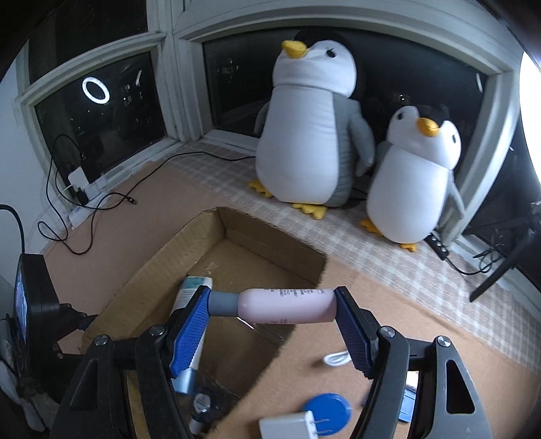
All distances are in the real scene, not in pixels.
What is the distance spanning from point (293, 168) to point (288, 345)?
23.5 centimetres

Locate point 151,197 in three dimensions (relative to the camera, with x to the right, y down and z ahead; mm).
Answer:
(-259, -81, 391)

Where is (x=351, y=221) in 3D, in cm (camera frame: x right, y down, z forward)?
(13.3, -2.1, 33.1)

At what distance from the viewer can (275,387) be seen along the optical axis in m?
0.174

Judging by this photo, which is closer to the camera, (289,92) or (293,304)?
(293,304)

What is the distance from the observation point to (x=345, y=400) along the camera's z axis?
149 millimetres

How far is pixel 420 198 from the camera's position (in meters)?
0.219

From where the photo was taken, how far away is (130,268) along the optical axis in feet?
0.896

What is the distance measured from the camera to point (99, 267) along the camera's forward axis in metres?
0.271

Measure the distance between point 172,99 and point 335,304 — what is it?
0.645 metres

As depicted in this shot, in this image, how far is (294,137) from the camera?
26.9 centimetres

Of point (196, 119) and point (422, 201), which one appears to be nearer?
point (422, 201)

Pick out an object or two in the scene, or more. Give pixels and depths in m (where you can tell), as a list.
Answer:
- white plug [284, 429]
- big penguin plush [304, 135]: 0.261 m
- pink bottle [287, 304]: 0.107 m
- box [162, 267]: 0.226 m
- blue disc [328, 412]

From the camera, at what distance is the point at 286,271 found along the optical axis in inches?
10.29

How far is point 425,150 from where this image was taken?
18.7 cm

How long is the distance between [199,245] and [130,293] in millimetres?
114

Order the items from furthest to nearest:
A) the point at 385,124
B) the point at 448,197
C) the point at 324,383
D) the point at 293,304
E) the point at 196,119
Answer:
1. the point at 196,119
2. the point at 385,124
3. the point at 448,197
4. the point at 324,383
5. the point at 293,304

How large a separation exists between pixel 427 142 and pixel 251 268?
0.276 meters
